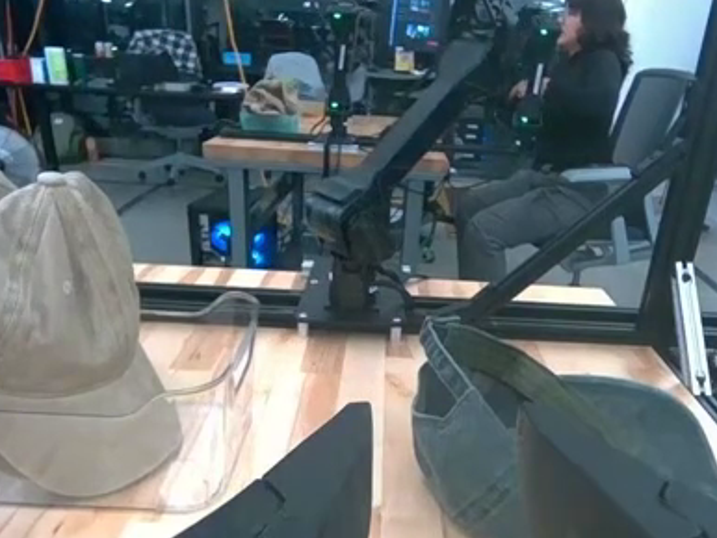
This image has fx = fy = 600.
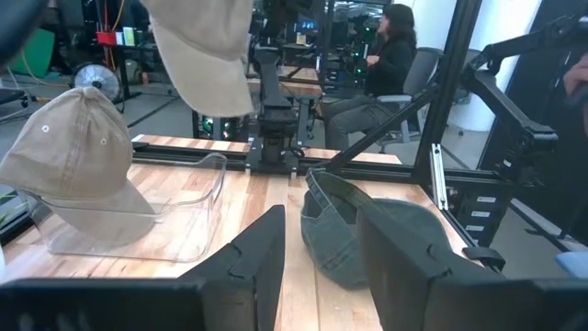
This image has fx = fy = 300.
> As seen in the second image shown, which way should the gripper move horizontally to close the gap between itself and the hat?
Left
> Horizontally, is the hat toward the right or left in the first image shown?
Left
